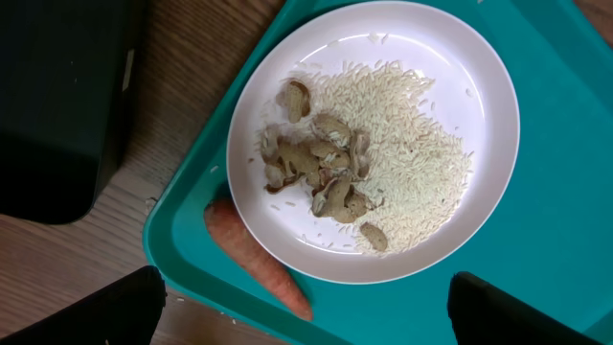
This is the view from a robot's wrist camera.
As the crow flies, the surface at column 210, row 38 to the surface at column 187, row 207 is 11.3 cm.
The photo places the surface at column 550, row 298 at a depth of 28.3 cm.
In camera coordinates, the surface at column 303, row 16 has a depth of 17.6 cm.
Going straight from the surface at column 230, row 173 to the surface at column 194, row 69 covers 6.7 cm.
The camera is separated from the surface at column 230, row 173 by 19.1 cm.
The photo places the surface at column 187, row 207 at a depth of 21.8 cm.
